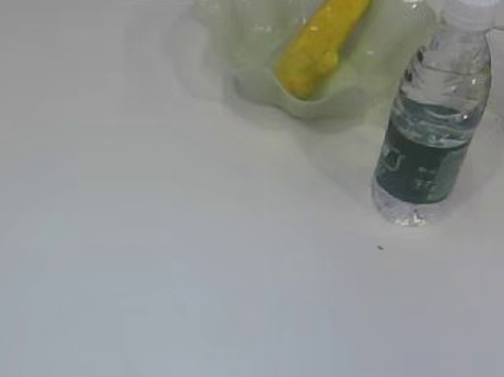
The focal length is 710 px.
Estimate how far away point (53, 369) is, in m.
0.44
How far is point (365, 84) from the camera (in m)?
0.65
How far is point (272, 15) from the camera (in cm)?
68.5
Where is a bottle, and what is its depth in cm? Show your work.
Position in the image: (440, 102)
Edge pixels: (400, 88), (479, 116)
Apparent size = sqrt((479 - 400)**2 + (116 - 88)**2) = 84 px
Real size ~ 5.5 cm
Depth = focal length * real size / apparent size = 710 * 5.5 / 84 = 46.5 cm
